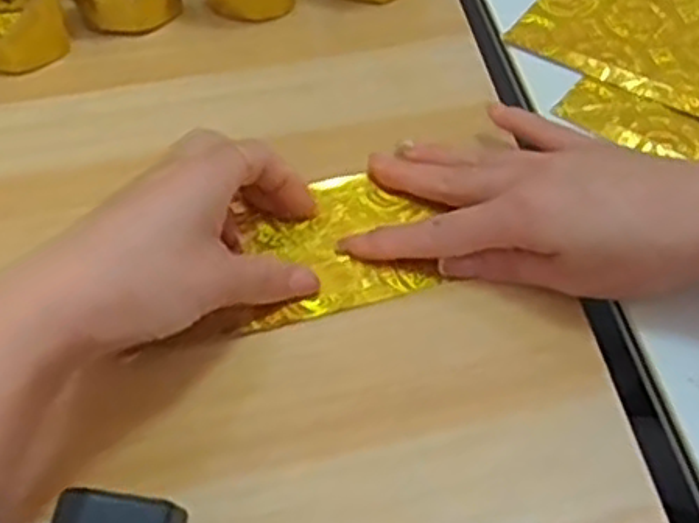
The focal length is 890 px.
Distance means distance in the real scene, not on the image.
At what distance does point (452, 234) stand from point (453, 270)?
1.9 cm

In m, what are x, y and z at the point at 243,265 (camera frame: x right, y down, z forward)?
(-0.038, 0.000, 0.355)

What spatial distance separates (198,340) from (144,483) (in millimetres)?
55

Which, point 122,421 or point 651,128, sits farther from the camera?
point 651,128

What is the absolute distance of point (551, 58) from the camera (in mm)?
443

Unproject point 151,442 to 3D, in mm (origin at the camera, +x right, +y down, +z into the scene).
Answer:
(-65, 61, 345)

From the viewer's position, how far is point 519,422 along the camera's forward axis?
13.34 inches

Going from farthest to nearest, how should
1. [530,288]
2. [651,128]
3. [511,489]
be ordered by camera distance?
[651,128] → [530,288] → [511,489]

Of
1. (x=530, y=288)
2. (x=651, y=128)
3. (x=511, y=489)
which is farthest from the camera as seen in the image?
(x=651, y=128)

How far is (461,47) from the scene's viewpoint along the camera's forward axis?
471 mm

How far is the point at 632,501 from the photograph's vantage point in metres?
0.314

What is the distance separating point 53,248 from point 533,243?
16.7 centimetres

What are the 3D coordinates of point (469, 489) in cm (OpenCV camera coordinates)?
(4.3, 7.8, 32.4)

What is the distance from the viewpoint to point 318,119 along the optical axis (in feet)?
1.491

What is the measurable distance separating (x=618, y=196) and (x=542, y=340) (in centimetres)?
6.9

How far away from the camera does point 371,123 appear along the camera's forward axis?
17.70 inches

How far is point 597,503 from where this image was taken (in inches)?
12.41

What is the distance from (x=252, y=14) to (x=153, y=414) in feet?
0.760

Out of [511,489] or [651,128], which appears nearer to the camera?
[511,489]

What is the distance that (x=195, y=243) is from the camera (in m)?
0.339

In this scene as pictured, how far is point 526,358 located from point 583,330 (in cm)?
2.6

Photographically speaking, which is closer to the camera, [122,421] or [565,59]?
[122,421]

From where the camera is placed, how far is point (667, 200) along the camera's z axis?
311mm
